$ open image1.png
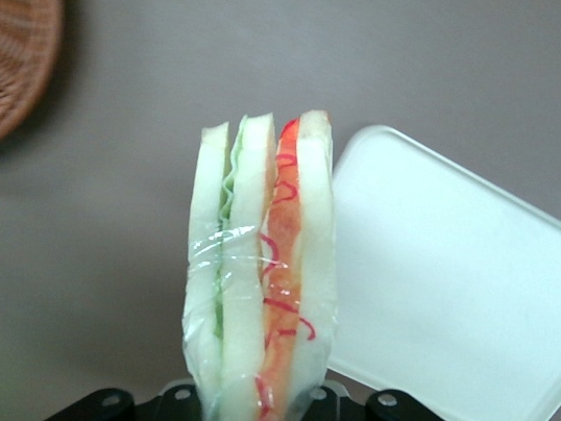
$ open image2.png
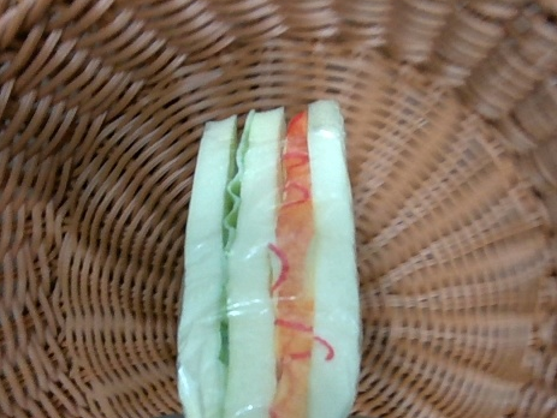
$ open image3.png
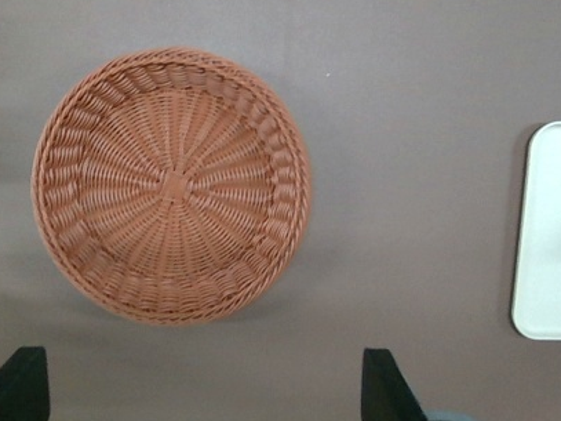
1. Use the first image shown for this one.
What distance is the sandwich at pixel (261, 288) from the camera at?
11.9 centimeters
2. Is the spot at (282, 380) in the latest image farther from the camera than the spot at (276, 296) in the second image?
yes
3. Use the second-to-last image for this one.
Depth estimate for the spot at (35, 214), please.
19.8 centimeters
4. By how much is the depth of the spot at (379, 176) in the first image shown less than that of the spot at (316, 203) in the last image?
21.7 centimeters
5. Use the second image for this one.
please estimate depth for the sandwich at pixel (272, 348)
12.5 centimeters
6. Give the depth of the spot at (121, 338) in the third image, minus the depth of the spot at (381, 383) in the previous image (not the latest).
43.6 centimeters
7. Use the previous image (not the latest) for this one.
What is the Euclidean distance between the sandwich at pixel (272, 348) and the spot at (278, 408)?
1.6 centimeters
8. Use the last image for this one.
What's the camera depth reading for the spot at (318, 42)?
60.2 centimeters
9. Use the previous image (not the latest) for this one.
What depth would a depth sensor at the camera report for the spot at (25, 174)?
18.7 centimeters
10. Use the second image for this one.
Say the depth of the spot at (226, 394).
12.0 centimeters
